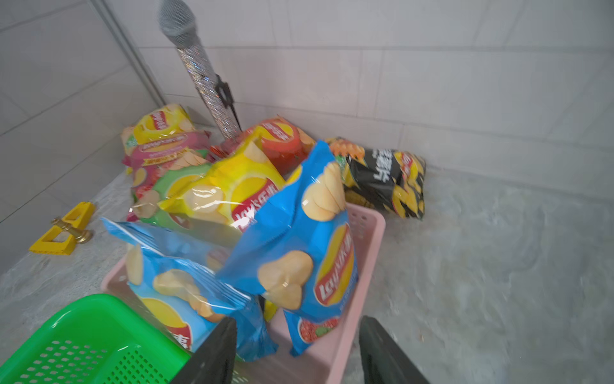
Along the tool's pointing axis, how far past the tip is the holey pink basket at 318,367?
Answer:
The holey pink basket: 102 mm.
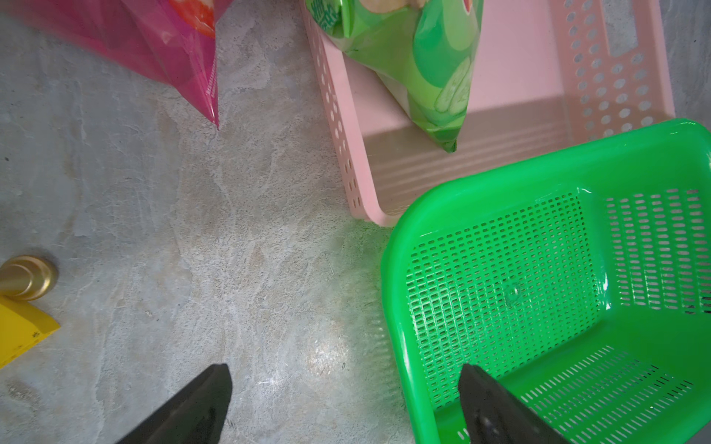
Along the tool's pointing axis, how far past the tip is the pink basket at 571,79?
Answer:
The pink basket at 571,79: 287 mm.
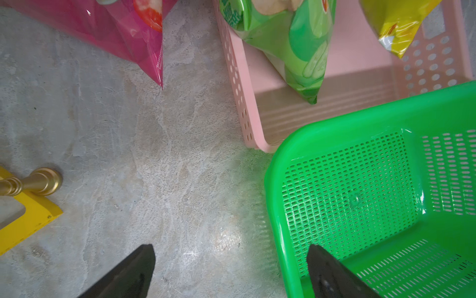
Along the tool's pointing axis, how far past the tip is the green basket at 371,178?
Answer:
The green basket at 371,178: 176 mm.
